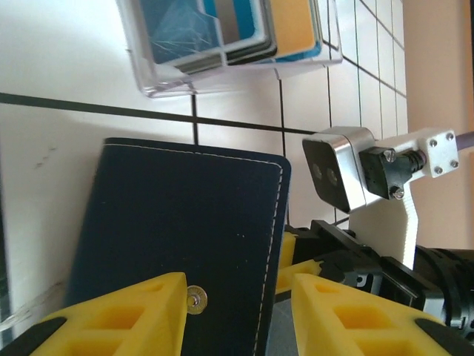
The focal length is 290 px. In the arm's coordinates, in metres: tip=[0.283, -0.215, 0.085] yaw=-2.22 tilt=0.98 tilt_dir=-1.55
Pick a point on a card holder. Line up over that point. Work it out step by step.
Card holder: pixel (171, 83)
Going straight down, the gripper lands at: (232, 284)
Offset right in the picture ~ 0.023 m, after correcting for the viewing angle (in raw pixels, the point is left of the landing spot)
Offset up in the picture ~ 0.094 m
Picture right, in the arm's axes = (cos(yaw), sin(yaw)) = (cos(-2.22), sin(-2.22)) = (-0.605, -0.797)
Picture up, in the arm's axes = (-sin(yaw), cos(yaw)) = (0.797, -0.605)
Move = offset right * picture right + offset up * picture up = 0.023 * (-0.605, -0.797) + 0.094 * (0.797, -0.605) = (0.061, -0.075) m
New position = tip + move = (0.283, -0.215) + (0.061, -0.075) = (0.344, -0.290) m
Length of the move = sqrt(0.061**2 + (-0.075)**2) = 0.097 m
Lined up before moving (within 0.02 m)? 0.097 >= 0.02, so no
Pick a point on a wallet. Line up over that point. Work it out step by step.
Wallet: pixel (185, 237)
Going straight down, the gripper lands at: (232, 284)
Offset right in the picture ~ -0.005 m
Offset up in the picture ~ 0.015 m
Picture right, in the arm's axes = (cos(yaw), sin(yaw)) = (cos(-2.22), sin(-2.22)) = (-0.605, -0.797)
Picture up, in the arm's axes = (-sin(yaw), cos(yaw)) = (0.797, -0.605)
Move = offset right * picture right + offset up * picture up = -0.005 * (-0.605, -0.797) + 0.015 * (0.797, -0.605) = (0.015, -0.005) m
New position = tip + move = (0.283, -0.215) + (0.015, -0.005) = (0.298, -0.220) m
Length of the move = sqrt(0.015**2 + (-0.005)**2) = 0.016 m
Lined up before moving (within 0.02 m)? 0.016 < 0.02, so yes
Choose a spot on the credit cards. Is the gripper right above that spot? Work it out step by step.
Credit cards: pixel (296, 26)
Going straight down, the gripper lands at: (232, 284)
Offset right in the picture ~ 0.059 m
Offset up in the picture ~ 0.120 m
Picture right, in the arm's axes = (cos(yaw), sin(yaw)) = (cos(-2.22), sin(-2.22)) = (-0.605, -0.797)
Picture up, in the arm's axes = (-sin(yaw), cos(yaw)) = (0.797, -0.605)
Move = offset right * picture right + offset up * picture up = 0.059 * (-0.605, -0.797) + 0.120 * (0.797, -0.605) = (0.060, -0.120) m
New position = tip + move = (0.283, -0.215) + (0.060, -0.120) = (0.343, -0.335) m
Length of the move = sqrt(0.060**2 + (-0.120)**2) = 0.134 m
Lined up (within 0.02 m)? 0.134 >= 0.02, so no
